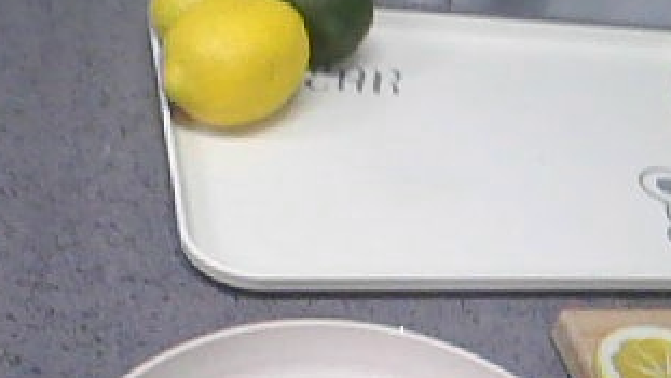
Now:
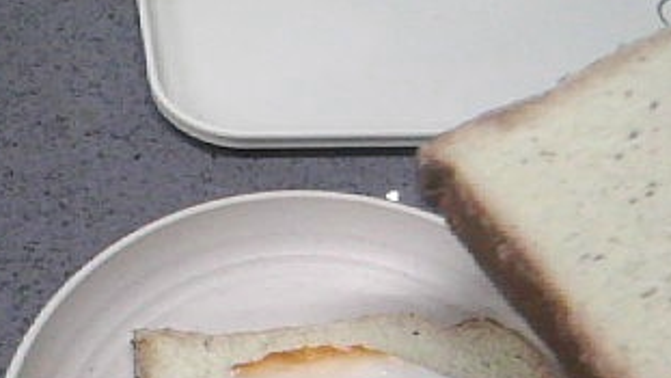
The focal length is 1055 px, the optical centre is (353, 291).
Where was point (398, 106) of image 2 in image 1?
[404, 258]
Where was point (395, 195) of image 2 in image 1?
[402, 329]
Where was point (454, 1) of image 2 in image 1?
[453, 172]
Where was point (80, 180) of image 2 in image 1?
[115, 318]
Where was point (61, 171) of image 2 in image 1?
[97, 310]
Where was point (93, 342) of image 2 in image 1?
out of view
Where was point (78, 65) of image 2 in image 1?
[115, 223]
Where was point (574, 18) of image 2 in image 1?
[564, 187]
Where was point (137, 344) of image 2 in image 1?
out of view
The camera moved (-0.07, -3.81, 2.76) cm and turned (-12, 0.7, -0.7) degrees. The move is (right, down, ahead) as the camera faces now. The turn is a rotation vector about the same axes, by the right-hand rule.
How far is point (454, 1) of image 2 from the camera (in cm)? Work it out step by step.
Match in image 1: (453, 172)
Lens distortion: small
Without the rotation = (453, 172) rotated by (12, -0.7, 0.7) degrees = (447, -59)
Parallax in y = -59 - 1 = -60 px
Pixels from centre = -59 - 291 = -350 px
Depth = (focal length × move down - pixels from centre × move ahead) / parallax = (1055 × (-3.81) - (-350) × 2.76) / (-60) = (-4019.55 - (-966)) / (-60) = -3053.55 / (-60) = 50.9 cm
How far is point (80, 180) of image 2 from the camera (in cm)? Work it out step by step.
Match in image 1: (115, 318)
Lens distortion: small
Without the rotation = (115, 318) rotated by (12, -0.7, 0.7) degrees = (98, 91)
Parallax in y = 91 - 180 = -89 px
Pixels from centre = 91 - 291 = -200 px
Depth = (focal length × move down - pixels from centre × move ahead) / parallax = (1055 × (-3.81) - (-200) × 2.76) / (-89) = (-4019.55 - (-552)) / (-89) = -3467.55 / (-89) = 39.0 cm
